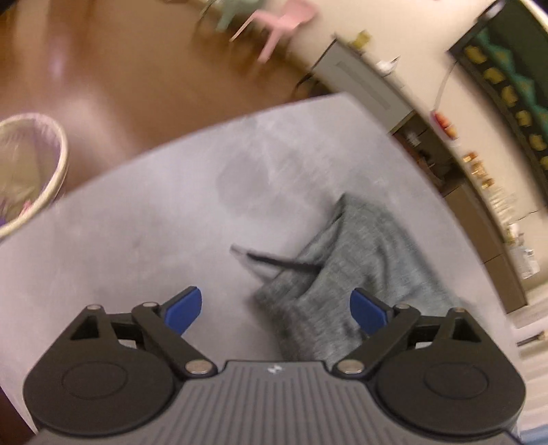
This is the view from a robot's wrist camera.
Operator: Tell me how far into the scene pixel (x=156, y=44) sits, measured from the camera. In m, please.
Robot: 1.050
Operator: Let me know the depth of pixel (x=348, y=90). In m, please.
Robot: 1.251
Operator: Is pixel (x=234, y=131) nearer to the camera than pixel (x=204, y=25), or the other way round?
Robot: pixel (x=234, y=131)
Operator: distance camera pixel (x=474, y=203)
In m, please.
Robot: 1.142
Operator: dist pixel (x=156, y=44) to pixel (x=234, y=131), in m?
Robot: 1.430
